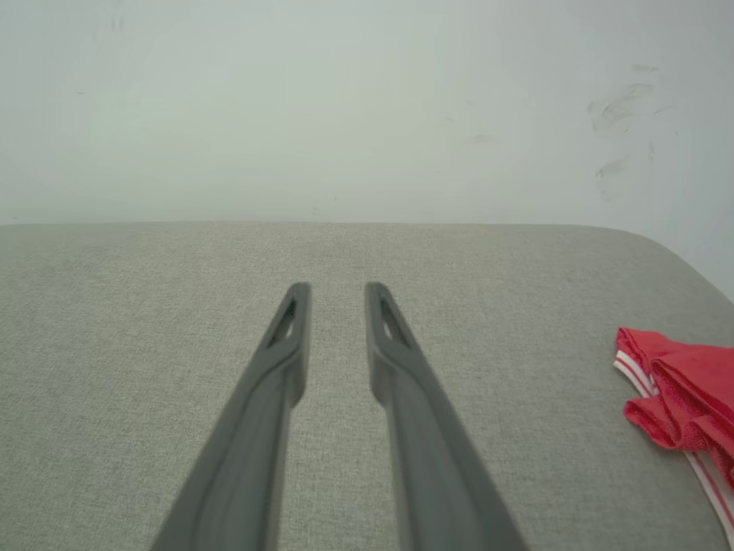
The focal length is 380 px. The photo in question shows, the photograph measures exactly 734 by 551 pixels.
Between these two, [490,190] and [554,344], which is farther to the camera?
[490,190]

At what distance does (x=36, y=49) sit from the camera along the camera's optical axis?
526 mm

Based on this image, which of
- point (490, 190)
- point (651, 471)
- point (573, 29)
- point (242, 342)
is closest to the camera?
point (651, 471)

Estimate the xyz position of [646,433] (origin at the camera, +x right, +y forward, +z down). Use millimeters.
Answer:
(177, 247, 100)

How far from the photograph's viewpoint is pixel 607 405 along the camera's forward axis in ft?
0.862

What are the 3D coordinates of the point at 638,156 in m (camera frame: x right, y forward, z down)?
(0.409, 0.588, -0.180)

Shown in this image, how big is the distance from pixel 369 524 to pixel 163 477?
0.124m

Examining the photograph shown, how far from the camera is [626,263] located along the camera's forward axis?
0.411m

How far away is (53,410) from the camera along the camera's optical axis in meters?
0.243

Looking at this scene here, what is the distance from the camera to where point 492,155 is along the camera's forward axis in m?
0.595

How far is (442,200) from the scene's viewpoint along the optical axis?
2.101ft

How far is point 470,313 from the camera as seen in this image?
0.334 metres

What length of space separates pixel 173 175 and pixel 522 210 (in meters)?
0.602

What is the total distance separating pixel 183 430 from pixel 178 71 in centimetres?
54.1

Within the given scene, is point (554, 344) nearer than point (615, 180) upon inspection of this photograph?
Yes

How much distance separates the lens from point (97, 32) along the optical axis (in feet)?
1.684

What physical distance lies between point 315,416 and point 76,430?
161 millimetres

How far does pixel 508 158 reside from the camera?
0.597 meters

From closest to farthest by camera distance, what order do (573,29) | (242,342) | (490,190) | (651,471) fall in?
(651,471), (242,342), (573,29), (490,190)

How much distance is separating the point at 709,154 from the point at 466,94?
1.249ft

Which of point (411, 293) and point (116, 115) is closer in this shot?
point (411, 293)

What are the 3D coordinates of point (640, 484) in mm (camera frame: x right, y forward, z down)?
(157, 222, 120)

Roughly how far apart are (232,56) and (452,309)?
48.4 cm
